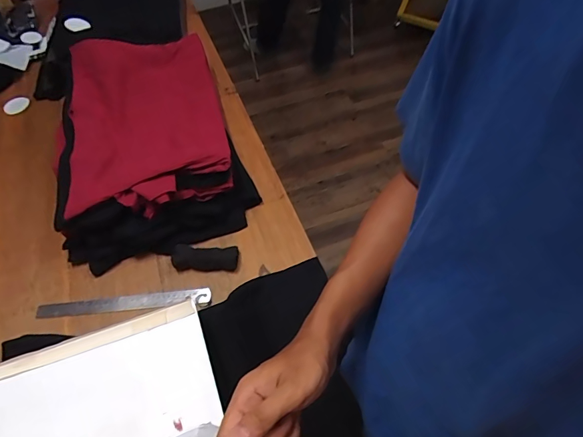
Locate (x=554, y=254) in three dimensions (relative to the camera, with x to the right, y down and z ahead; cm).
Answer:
(16.8, 2.3, 25.8)

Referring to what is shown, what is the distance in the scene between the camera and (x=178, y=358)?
0.542 meters

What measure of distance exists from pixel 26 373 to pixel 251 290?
1.142ft

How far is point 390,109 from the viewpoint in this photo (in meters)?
2.159

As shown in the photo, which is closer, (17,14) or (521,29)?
(521,29)

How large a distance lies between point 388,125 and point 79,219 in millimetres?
1701

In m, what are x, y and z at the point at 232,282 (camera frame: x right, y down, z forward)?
(-0.114, 0.125, 0.781)

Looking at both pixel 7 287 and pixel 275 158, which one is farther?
pixel 275 158

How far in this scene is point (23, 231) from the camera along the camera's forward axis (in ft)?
2.863

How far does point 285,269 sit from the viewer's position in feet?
2.589

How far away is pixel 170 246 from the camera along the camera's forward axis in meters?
0.806

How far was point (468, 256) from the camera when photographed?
33.1 cm

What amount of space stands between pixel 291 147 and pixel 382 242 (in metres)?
1.627

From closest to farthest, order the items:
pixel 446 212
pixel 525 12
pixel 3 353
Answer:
pixel 525 12 < pixel 446 212 < pixel 3 353

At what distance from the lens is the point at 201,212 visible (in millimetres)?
817

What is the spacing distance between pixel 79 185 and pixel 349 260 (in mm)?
572

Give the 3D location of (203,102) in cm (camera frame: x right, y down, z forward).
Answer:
(-22.0, -29.0, 100.9)

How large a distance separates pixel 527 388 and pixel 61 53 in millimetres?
1193

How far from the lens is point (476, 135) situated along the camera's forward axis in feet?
1.024

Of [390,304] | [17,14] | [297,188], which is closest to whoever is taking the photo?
[390,304]

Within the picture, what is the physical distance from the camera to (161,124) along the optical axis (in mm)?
962

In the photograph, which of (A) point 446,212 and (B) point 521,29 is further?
(A) point 446,212

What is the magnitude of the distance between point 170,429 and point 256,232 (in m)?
0.419
